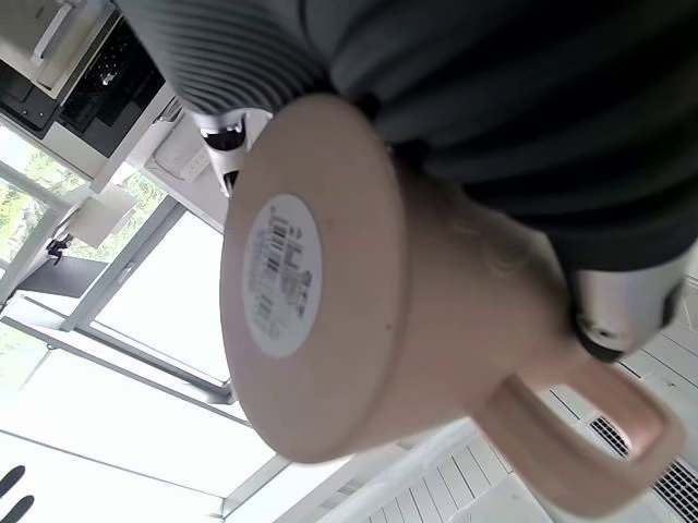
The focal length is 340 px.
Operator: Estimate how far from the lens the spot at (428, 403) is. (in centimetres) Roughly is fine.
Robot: The depth is 7cm.
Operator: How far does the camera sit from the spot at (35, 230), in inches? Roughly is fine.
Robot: About 48in from the camera.
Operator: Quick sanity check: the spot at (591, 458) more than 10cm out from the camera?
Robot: Nope
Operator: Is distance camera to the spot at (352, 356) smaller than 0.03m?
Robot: Nope
